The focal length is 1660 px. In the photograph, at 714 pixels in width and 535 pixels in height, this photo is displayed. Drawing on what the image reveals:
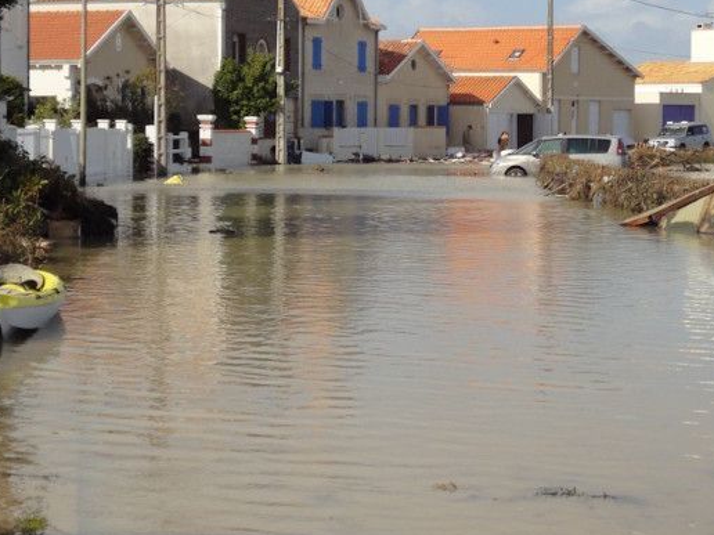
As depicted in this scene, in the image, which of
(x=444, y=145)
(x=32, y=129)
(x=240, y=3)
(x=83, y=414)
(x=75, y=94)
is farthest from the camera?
(x=444, y=145)

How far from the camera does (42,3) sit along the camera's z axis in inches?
2459

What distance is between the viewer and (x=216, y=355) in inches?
600

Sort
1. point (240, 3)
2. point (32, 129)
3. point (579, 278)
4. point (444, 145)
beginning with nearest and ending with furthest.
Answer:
point (579, 278) → point (32, 129) → point (240, 3) → point (444, 145)

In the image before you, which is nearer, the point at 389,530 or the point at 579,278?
the point at 389,530

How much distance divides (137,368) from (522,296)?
279 inches

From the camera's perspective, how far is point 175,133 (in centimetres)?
5743

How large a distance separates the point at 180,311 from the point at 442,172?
4024 centimetres

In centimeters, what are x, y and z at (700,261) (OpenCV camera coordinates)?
(528, -8, 2536)

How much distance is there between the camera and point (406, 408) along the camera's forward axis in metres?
12.8

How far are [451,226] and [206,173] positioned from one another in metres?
21.9

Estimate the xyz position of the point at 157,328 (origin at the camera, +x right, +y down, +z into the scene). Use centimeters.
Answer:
(-204, 62, 1702)

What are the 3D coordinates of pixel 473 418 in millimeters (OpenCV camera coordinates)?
(874, 1127, 12404)

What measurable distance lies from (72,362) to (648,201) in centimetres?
2254

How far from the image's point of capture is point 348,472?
10.5m

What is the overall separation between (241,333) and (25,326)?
211 cm

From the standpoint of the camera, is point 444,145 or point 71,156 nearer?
point 71,156

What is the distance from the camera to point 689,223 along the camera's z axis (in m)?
31.7

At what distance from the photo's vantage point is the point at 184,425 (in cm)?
1201

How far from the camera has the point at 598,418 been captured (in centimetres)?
1243

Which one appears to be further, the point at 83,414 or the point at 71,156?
the point at 71,156

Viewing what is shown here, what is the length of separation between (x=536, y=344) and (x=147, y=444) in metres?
5.89

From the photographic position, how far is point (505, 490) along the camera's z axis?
10.1 meters
